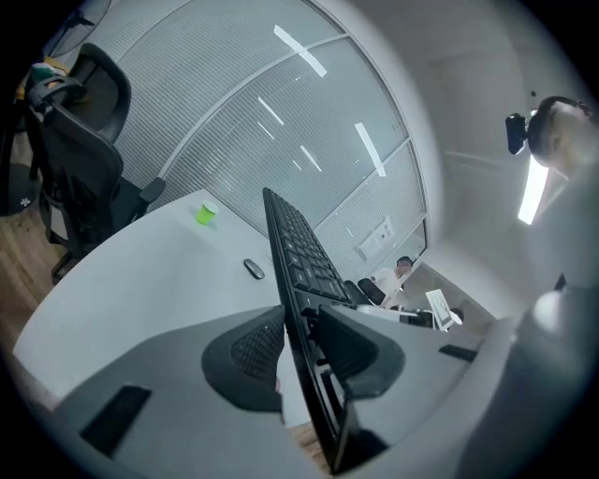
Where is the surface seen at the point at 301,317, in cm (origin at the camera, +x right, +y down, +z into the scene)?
(0.2, 6.5, 10.7)

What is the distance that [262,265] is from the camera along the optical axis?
0.629 m

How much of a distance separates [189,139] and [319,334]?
3.413ft

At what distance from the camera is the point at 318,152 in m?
0.845

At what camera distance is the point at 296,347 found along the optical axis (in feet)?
0.312

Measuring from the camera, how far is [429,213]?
140.3 centimetres

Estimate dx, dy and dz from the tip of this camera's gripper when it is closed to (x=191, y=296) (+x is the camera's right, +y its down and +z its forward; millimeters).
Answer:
(-242, 72, 139)

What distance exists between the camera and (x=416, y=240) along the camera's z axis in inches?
66.81

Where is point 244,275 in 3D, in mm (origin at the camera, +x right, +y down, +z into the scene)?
(-193, 131, 468)

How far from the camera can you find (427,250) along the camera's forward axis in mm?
1867

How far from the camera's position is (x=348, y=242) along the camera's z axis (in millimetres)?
1241

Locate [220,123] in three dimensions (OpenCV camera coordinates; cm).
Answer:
(-45.7, -66.5, 61.4)

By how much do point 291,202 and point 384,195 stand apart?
0.846 meters

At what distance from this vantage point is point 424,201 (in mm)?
1313

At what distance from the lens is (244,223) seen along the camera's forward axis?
2.817 ft

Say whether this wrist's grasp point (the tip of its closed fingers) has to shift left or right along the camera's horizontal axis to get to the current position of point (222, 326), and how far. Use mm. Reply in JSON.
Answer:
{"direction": "left", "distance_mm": 52}

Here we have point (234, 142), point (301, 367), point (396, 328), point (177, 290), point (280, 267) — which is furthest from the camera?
point (234, 142)

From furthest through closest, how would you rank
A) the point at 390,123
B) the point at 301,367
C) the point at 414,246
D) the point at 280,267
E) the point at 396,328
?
the point at 414,246
the point at 390,123
the point at 280,267
the point at 301,367
the point at 396,328

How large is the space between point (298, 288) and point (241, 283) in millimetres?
367

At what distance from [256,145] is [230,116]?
0.785 ft

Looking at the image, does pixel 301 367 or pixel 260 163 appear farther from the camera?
pixel 260 163

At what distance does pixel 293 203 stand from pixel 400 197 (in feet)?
3.520

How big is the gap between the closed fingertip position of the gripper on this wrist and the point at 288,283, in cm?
2.6

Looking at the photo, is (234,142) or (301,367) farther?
(234,142)

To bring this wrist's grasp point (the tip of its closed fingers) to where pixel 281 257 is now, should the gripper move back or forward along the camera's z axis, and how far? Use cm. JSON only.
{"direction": "forward", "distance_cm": 3.0}

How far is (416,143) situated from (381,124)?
450 mm

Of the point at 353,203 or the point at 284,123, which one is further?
the point at 353,203
